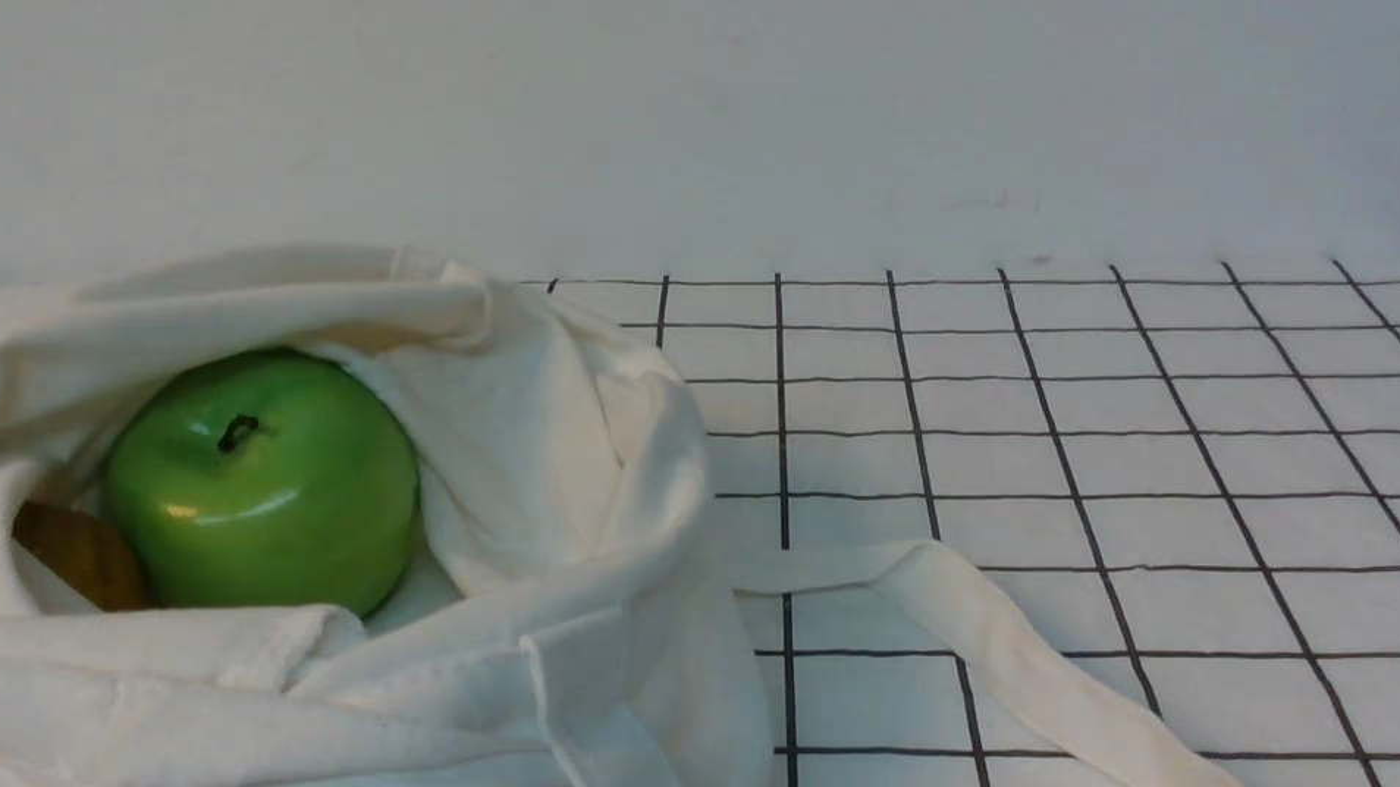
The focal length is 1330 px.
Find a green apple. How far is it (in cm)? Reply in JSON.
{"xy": [260, 489], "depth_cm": 33.5}
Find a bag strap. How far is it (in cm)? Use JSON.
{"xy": [919, 574], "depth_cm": 39.5}
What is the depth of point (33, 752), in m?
0.252
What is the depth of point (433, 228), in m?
0.561
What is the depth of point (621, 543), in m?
0.305
